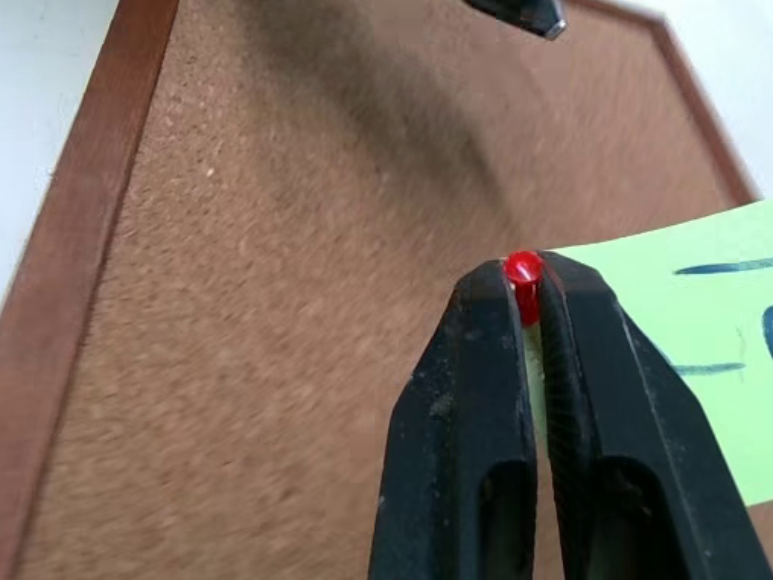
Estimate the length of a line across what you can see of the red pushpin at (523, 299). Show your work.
True span ≈ 1.2 cm
Endpoints: (523, 251), (523, 326)
Span in pixels = 326 - 251 = 75 px
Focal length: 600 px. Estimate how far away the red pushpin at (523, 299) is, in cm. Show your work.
Distance from the camera = focal length · true span / span in pixels = 600 · 1.2 / 75 = 9.6 cm
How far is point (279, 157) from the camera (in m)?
0.198
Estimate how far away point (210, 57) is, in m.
0.214
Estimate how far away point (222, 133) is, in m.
0.195
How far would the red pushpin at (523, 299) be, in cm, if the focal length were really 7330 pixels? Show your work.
Distance from the camera = focal length · true span / span in pixels = 7330 · 1.2 / 75 = 117.3 cm
